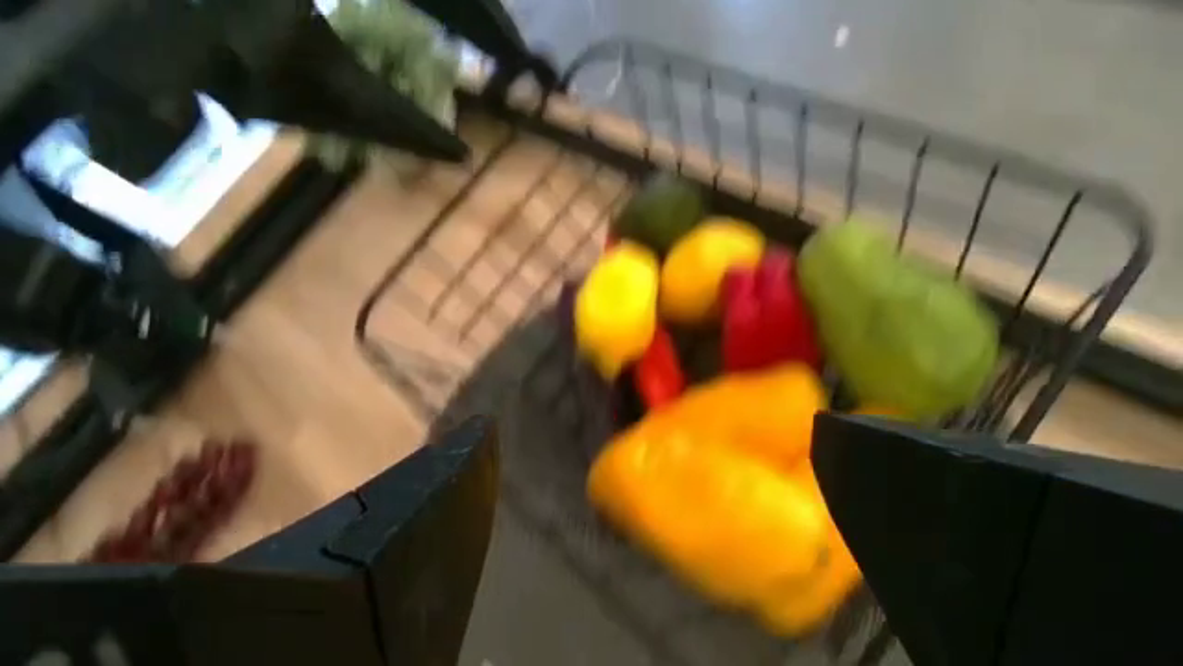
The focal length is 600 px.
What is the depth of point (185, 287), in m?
0.576
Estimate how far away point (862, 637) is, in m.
0.283
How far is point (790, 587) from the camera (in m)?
0.236
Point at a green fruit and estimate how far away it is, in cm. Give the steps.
Location: (662, 211)
Edges: (638, 241), (688, 182)
Size in pixels = sqrt((688 - 638)^2 + (241 - 182)^2) = 77 px
Real size: about 4.6 cm
Distance = focal length * real size / size in pixels = 600 * 4.6 / 77 = 35.8 cm
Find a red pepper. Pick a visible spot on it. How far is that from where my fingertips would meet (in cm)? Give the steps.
Where the fingertips would meet: at (661, 436), depth: about 10.9 cm
Red pepper: at (769, 335), depth: about 30.1 cm
Ahead = object depth - fingertip depth = 30.1 - 10.9 = 19.2 cm
Right of the fingertips: about 7.3 cm
Down from the fingertips: about -1.8 cm
Straight-line distance = sqrt(ahead^2 + right^2 + down^2) = sqrt(19.2^2 + 7.3^2 + (-1.8)^2) = 20.6 cm
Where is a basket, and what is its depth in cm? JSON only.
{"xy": [799, 160], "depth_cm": 41.5}
